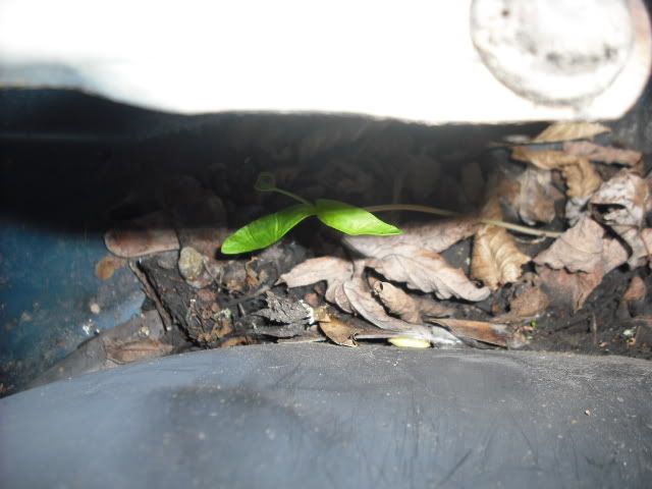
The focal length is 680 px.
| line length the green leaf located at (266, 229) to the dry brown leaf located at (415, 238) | 6.5 centimetres. |
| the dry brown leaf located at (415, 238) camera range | 27.4 centimetres. |
